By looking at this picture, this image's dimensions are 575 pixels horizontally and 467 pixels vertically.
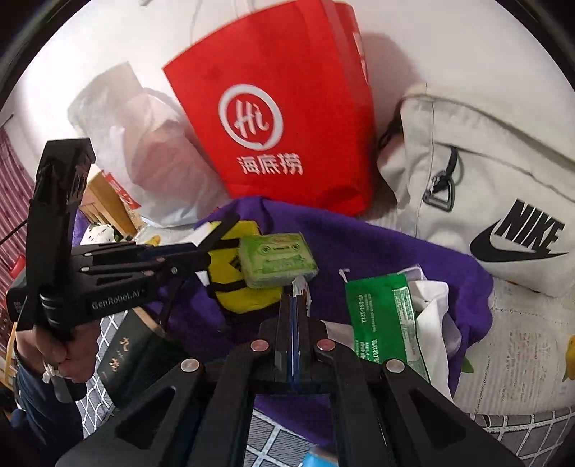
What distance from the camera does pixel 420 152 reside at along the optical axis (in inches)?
7.35

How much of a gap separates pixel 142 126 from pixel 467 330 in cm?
46.8

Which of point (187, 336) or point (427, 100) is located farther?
point (187, 336)

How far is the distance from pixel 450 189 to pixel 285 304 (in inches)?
7.20

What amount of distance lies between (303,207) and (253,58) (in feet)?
0.619

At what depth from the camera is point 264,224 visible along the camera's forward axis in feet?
1.006

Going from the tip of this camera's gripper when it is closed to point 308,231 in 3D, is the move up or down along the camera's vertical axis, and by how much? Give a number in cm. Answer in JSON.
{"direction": "up", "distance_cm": 5.3}

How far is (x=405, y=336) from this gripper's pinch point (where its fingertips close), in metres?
0.084

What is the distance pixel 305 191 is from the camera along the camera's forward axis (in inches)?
10.78

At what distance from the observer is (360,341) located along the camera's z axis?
0.478 ft

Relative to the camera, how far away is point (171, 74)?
194mm

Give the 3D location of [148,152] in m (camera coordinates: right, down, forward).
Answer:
(-0.223, -0.143, 0.269)

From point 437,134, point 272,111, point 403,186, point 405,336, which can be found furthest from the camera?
point 403,186

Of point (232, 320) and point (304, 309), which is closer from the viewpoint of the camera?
point (304, 309)

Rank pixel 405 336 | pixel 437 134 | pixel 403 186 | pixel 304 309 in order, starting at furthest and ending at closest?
1. pixel 403 186
2. pixel 437 134
3. pixel 405 336
4. pixel 304 309

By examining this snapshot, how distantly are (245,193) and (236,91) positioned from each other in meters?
0.165

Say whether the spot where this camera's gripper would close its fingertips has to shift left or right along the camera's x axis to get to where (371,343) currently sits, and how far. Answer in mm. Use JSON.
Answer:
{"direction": "right", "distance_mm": 55}

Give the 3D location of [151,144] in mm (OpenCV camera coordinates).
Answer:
(-221, -157, 270)

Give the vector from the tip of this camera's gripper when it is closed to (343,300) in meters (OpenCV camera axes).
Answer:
(0.051, 0.021, 0.088)

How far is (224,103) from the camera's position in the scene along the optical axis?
0.211 meters

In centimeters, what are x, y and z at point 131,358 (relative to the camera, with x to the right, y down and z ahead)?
(-17.1, 12.1, 16.5)

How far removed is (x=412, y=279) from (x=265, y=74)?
0.250m

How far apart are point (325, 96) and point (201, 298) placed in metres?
0.270

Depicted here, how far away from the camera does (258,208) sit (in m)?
0.306

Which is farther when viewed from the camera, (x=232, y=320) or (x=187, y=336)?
(x=232, y=320)

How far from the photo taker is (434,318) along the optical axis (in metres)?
0.131

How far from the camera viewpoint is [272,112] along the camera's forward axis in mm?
201
